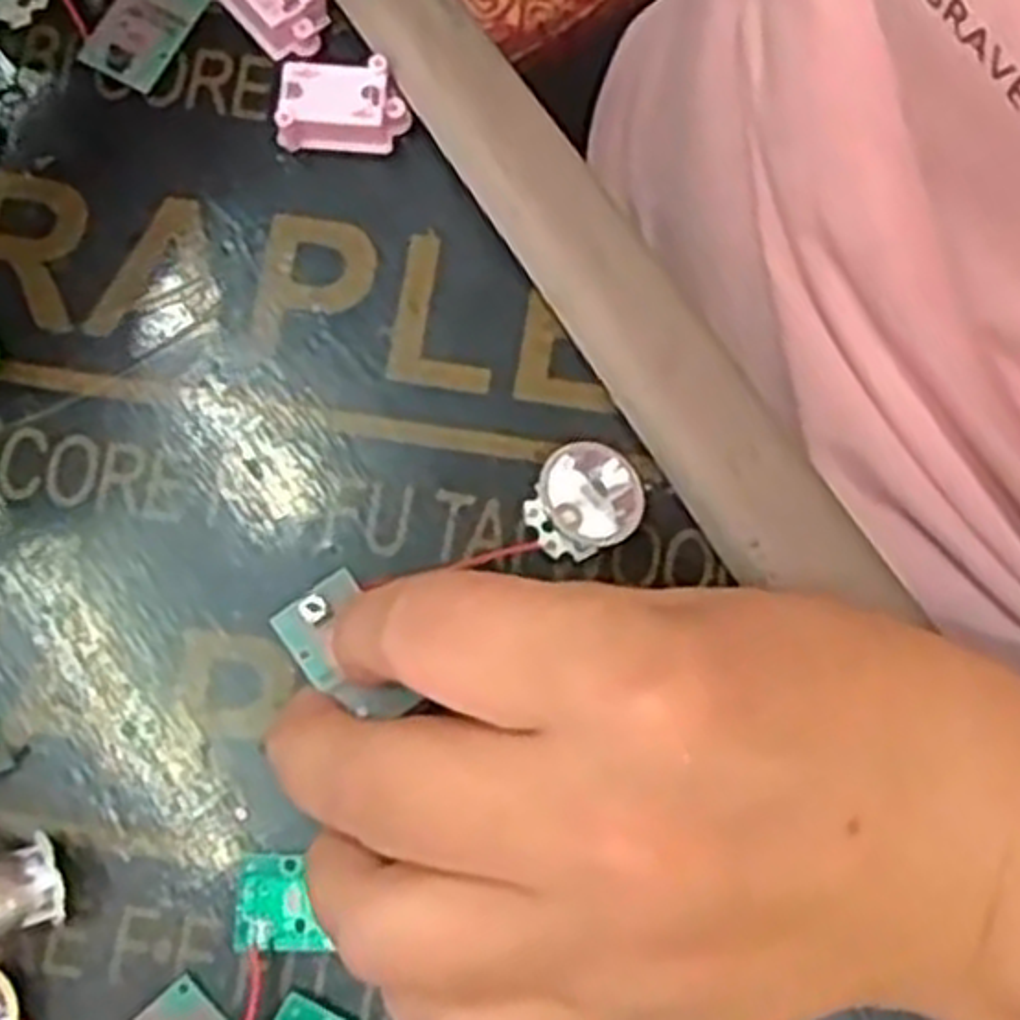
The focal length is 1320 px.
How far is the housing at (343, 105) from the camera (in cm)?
31.2
